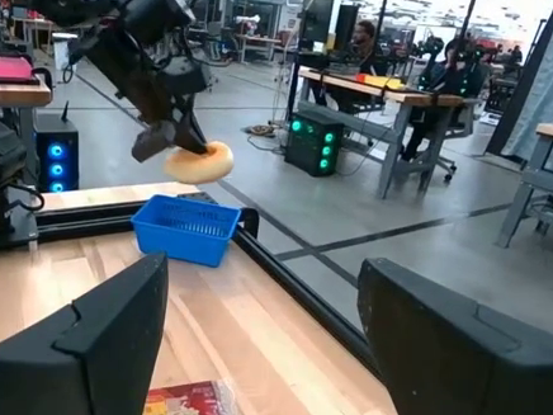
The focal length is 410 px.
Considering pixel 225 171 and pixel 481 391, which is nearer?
pixel 481 391

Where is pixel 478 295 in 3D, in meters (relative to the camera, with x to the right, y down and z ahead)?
(1.086, 0.473, 2.371)

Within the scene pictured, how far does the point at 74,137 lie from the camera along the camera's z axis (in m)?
2.35

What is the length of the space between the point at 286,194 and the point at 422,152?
1.38m

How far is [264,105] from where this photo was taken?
561.8 centimetres

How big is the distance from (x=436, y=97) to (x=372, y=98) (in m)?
0.56

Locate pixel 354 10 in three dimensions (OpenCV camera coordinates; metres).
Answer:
(0.663, -1.697, 3.598)

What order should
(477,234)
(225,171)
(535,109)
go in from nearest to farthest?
1. (225,171)
2. (477,234)
3. (535,109)

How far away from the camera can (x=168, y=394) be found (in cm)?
39.1

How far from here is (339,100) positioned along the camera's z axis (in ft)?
12.64

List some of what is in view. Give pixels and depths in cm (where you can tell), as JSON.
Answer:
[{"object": "donut", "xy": [201, 163], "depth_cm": 56.8}, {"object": "blue basket", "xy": [188, 229]}]

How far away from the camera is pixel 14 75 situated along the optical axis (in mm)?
1719

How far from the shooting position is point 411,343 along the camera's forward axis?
0.274 ft

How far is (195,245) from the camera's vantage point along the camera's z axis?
61.0 centimetres

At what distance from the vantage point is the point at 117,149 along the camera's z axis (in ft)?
11.34

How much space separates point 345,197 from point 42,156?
87.56 inches

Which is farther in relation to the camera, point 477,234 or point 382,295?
point 477,234

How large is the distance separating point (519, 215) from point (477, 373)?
3.28m
